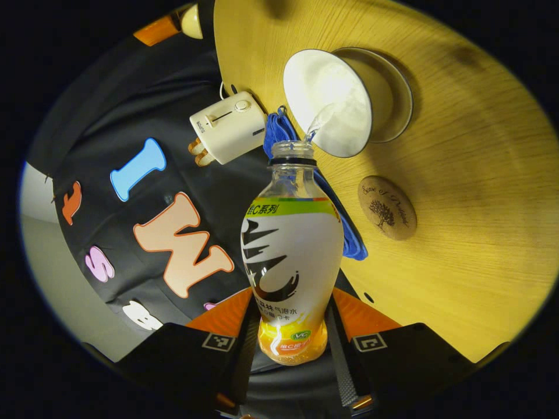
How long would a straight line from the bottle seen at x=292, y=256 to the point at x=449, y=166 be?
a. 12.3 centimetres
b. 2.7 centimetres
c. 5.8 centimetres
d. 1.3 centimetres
a. 12.3 centimetres
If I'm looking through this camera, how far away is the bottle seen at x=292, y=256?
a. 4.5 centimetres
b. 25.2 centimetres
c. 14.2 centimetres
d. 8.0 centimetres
d. 8.0 centimetres
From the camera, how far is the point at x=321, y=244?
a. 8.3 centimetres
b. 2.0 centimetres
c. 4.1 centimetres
a. 8.3 centimetres
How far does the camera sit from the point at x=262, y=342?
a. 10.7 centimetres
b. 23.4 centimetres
a. 10.7 centimetres
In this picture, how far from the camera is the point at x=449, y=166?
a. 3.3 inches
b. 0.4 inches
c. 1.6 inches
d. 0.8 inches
a. 3.3 inches
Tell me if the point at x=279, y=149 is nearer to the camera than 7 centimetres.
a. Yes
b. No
b. No
